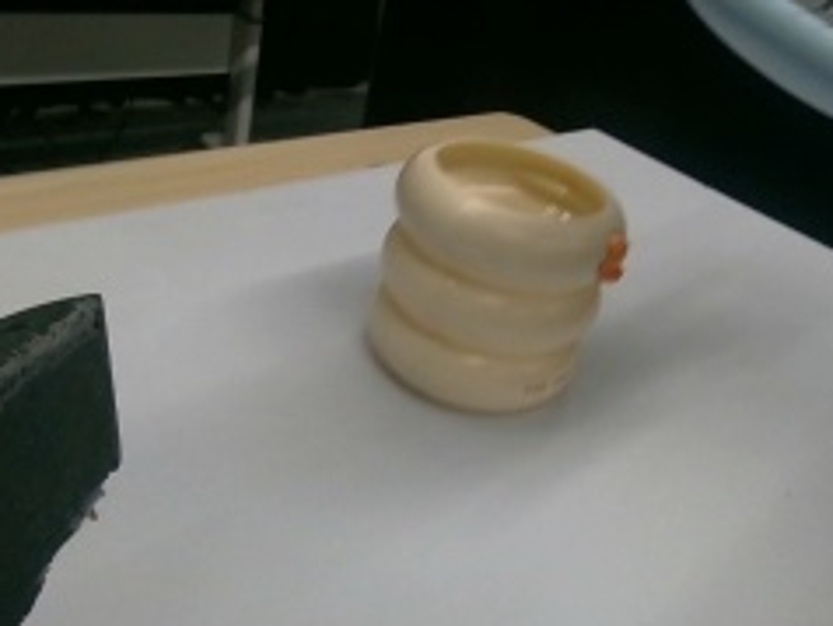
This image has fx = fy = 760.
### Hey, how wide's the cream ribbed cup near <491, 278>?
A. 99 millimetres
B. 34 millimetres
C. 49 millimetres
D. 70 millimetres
A.

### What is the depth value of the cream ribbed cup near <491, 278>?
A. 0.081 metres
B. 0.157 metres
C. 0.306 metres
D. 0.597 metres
C.

